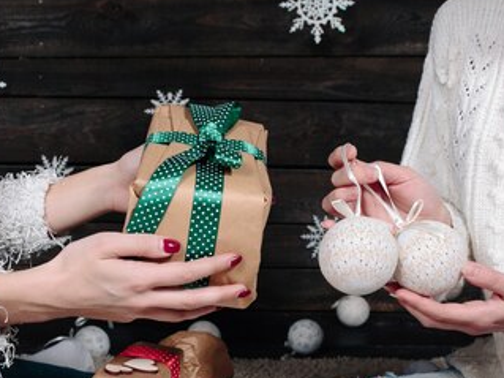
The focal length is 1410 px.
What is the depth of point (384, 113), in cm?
222.8
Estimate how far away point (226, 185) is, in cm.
142.4
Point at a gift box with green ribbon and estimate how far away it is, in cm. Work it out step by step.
Location: (206, 187)
Edge pixels: (182, 106), (239, 307)
Size in pixels = √((239 − 182)² + (307 − 106)²) = 209 px
Actual size ≈ 21.3 cm
Distance from the camera = focal length × actual size ÷ size in pixels = 1410 × 21.3 ÷ 209 = 143.7 cm
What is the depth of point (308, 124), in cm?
223.8
